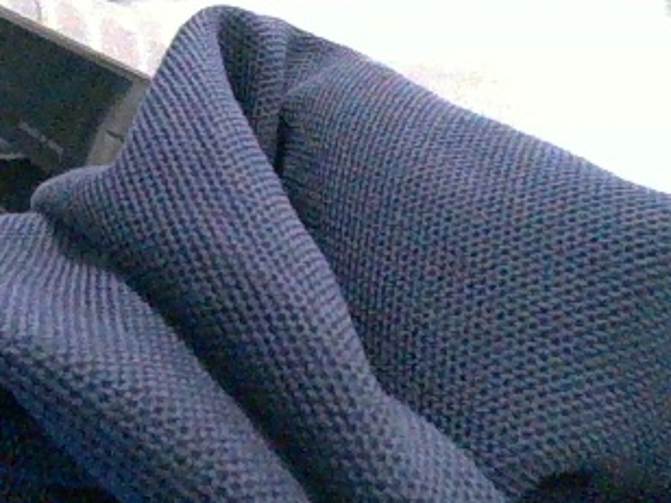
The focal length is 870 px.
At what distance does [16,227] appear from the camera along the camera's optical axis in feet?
0.254

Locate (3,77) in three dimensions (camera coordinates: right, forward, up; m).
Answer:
(-0.146, 0.365, 0.077)

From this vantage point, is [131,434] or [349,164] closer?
[131,434]

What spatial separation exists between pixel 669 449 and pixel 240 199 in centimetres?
4.4

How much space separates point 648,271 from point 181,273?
0.130 ft

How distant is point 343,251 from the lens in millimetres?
81

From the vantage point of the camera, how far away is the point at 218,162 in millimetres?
73

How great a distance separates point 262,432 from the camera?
0.065 meters

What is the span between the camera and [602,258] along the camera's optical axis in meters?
0.077

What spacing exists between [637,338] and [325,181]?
31 mm

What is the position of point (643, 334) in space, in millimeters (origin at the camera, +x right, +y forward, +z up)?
(26, 77, -7)

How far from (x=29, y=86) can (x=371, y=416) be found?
0.323 metres

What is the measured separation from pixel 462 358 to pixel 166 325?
0.025m

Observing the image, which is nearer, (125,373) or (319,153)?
(125,373)

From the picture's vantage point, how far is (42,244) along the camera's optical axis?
75mm

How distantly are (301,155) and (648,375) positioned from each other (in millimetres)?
37

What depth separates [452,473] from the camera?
0.215ft

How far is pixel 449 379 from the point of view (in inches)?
2.91

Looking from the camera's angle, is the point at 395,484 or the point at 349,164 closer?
the point at 395,484

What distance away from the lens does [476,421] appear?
0.238 feet

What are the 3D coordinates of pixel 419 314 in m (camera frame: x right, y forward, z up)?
(0.007, 0.077, -0.005)
